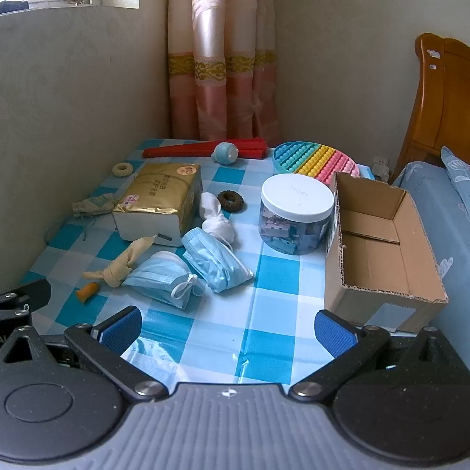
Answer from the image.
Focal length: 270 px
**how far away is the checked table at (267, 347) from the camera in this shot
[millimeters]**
That's 257mm.

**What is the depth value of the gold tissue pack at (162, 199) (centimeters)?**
The camera is 33.4cm from the gold tissue pack at (162, 199).

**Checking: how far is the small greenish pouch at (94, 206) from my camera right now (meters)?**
0.392m from the camera.

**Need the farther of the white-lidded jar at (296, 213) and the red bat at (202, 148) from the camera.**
The red bat is further.

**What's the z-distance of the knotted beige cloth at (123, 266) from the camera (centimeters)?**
Somewhere near 29.8cm.

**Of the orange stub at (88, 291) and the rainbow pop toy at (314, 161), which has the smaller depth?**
The orange stub, it seems.

